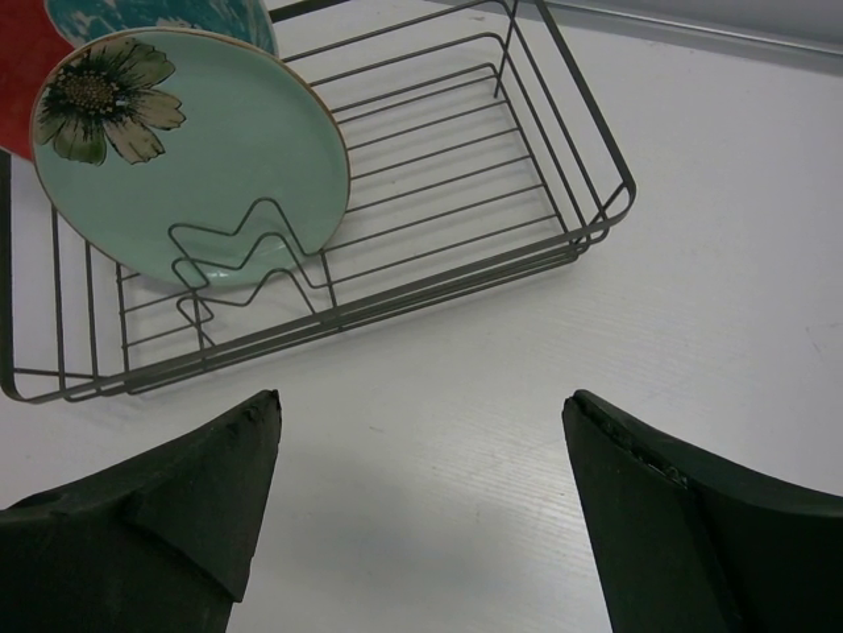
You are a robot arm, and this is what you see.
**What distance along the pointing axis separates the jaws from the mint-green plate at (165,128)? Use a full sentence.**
Along the gripper's pointing direction, the mint-green plate lies ahead of the fingertips by 22.8 centimetres.

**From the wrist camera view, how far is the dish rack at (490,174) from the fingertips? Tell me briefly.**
Distance from the fingertips to the dish rack: 33.6 centimetres.

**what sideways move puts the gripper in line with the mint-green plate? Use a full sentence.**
With respect to the gripper tips, the lateral displacement of the mint-green plate is 16.3 centimetres to the left.

